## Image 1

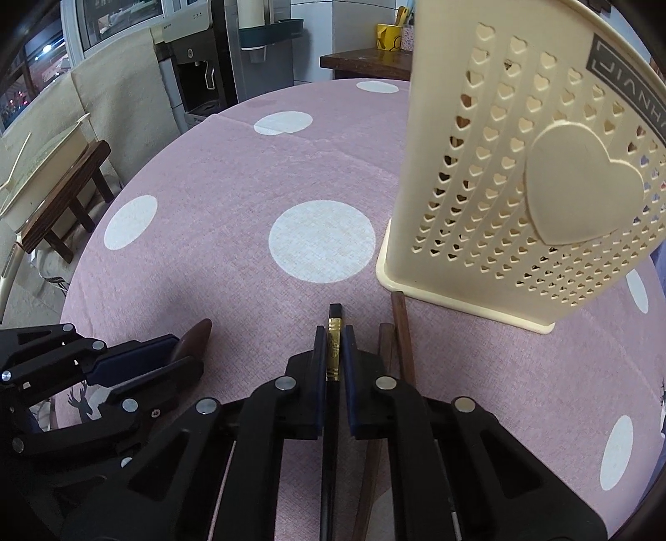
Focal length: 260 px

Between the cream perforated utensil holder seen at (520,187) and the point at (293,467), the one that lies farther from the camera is the point at (293,467).
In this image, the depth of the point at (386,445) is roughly 98 millimetres.
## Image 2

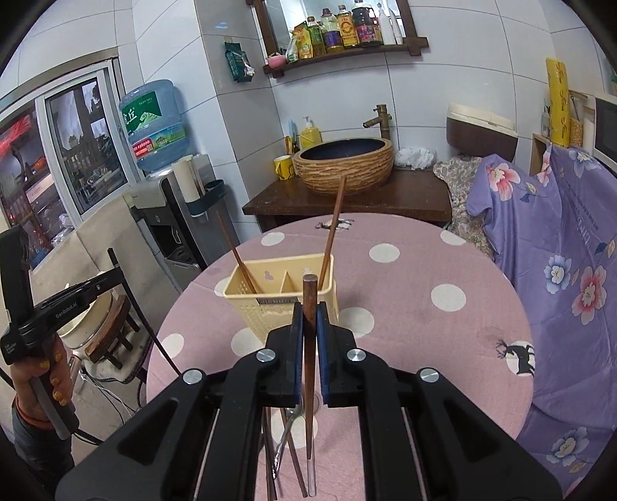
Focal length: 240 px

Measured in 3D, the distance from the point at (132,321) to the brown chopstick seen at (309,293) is 771 millimetres.
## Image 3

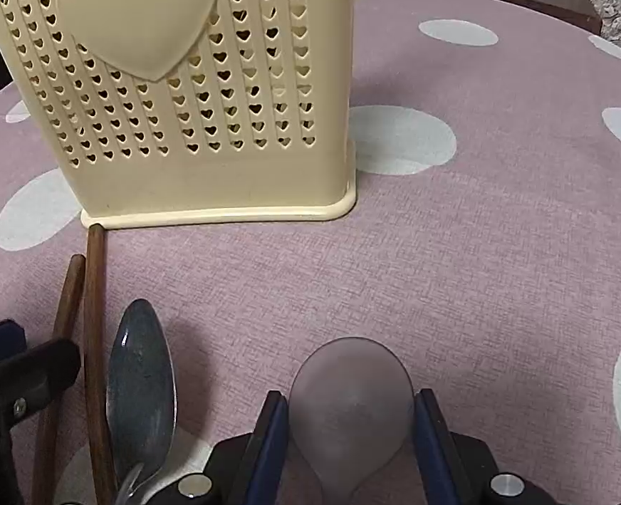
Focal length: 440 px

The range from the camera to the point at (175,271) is 169 millimetres.
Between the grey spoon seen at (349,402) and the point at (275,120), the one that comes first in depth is the grey spoon seen at (349,402).
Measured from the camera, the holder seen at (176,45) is 125 millimetres away.
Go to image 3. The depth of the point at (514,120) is 230 millimetres.
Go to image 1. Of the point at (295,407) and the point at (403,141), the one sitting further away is the point at (403,141).
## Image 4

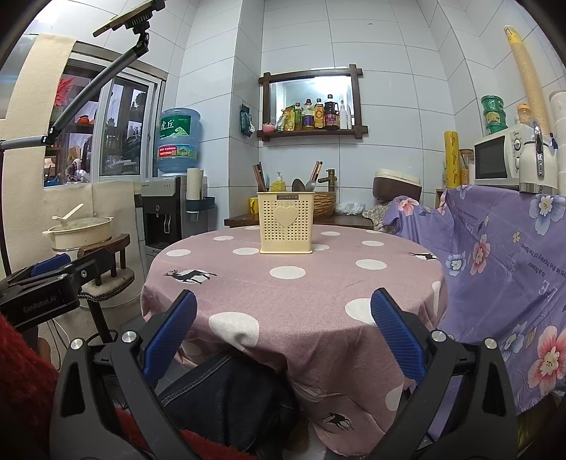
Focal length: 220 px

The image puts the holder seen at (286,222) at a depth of 530 millimetres.
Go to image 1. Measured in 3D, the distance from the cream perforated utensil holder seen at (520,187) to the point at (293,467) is 146 millimetres.
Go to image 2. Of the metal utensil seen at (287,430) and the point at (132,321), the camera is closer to the metal utensil seen at (287,430).
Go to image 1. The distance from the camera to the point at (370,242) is 162 millimetres.
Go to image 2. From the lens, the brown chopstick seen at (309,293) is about 114 millimetres away.
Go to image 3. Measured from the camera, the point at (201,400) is 131 millimetres away.
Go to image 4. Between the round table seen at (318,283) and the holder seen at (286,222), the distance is 203 millimetres.
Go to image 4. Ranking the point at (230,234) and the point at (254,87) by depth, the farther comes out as the point at (254,87).
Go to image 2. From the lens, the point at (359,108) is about 928 millimetres away.
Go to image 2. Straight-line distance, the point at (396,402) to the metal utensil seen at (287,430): 296 millimetres.
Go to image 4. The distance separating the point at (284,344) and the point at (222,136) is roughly 1222 millimetres.
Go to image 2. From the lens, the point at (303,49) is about 755 millimetres away.
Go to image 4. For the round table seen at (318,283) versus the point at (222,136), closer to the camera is the round table seen at (318,283).
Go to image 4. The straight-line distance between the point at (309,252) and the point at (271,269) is 139 millimetres.
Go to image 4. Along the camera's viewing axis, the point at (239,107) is 1216 millimetres out.
